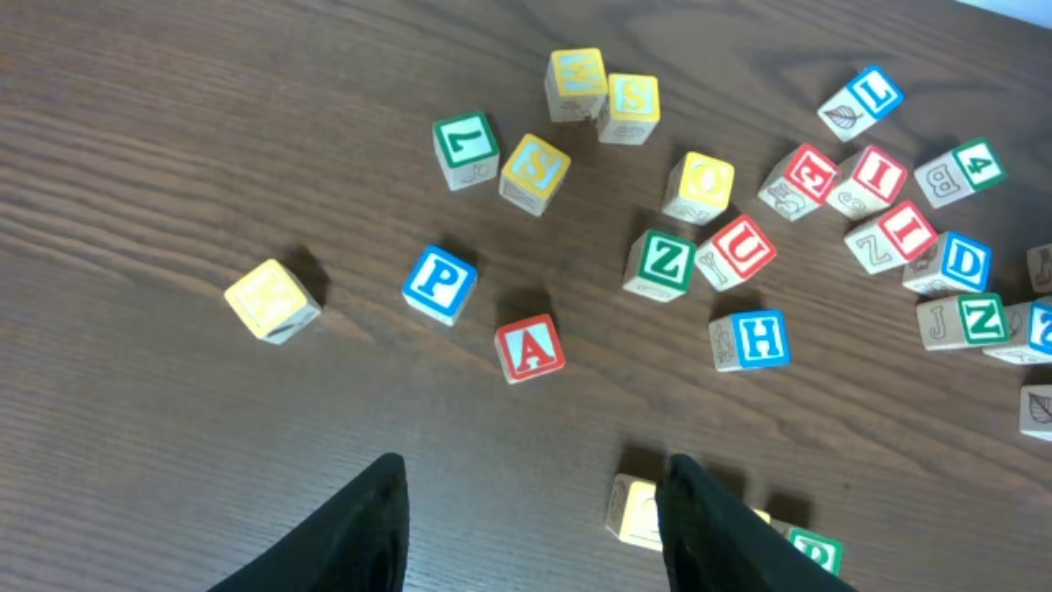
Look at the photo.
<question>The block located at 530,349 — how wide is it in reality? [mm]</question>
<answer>About 32 millimetres</answer>
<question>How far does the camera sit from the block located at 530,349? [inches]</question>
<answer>About 10.9 inches</answer>
